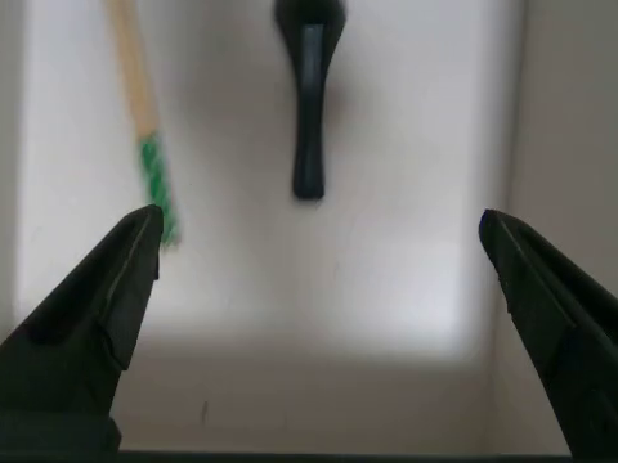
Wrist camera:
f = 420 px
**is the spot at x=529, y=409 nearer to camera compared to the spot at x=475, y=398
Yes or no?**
Yes

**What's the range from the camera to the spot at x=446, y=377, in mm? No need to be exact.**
294 millimetres

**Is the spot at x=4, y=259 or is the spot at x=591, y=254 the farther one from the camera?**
The spot at x=4, y=259

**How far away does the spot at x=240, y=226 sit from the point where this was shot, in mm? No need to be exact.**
282 millimetres

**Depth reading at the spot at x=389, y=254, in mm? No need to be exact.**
287 millimetres

